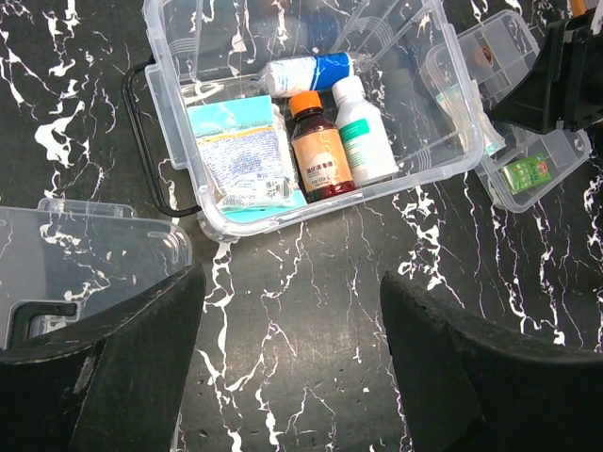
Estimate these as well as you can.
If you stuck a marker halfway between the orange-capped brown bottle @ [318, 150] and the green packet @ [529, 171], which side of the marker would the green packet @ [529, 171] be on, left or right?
right

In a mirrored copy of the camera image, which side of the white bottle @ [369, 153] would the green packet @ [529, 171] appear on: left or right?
left

